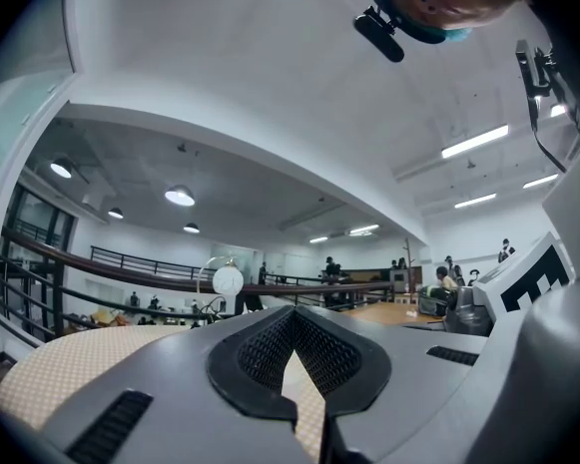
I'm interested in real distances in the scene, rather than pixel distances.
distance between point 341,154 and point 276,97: 3.9 feet
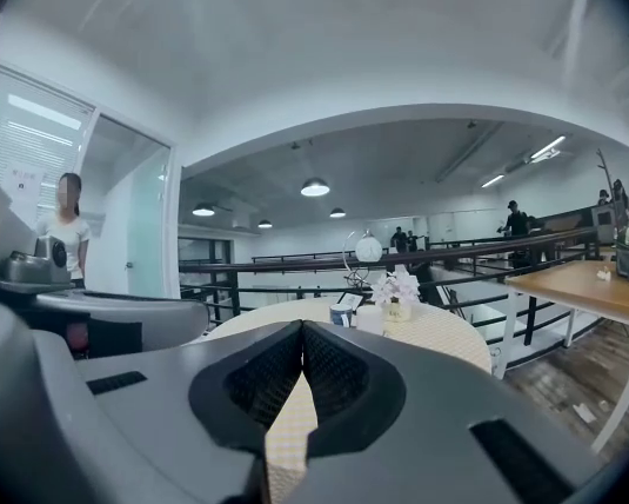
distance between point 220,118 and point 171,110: 2.2 feet
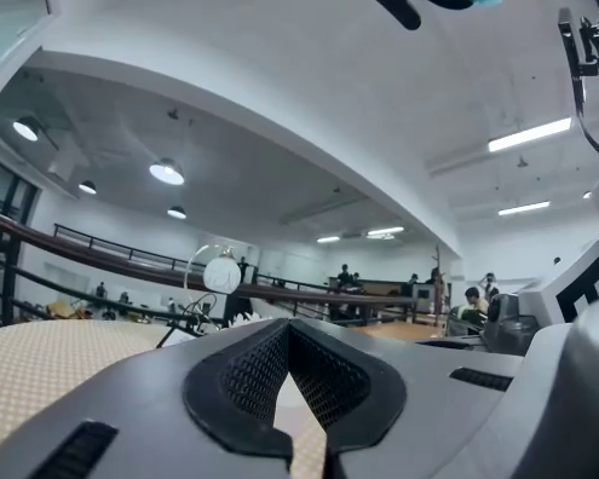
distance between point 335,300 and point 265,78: 6.4 feet
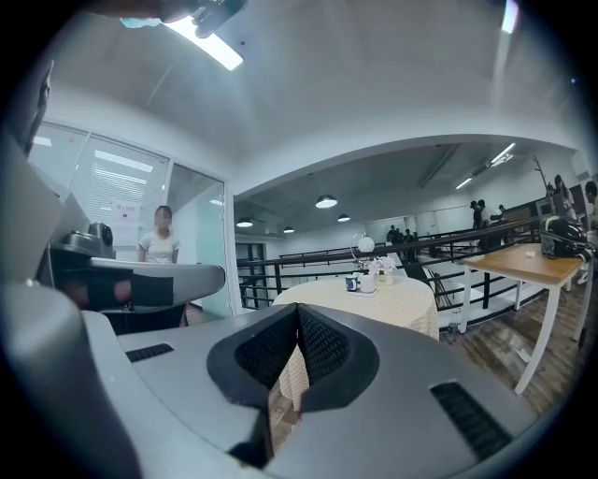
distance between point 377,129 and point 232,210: 7.7 feet
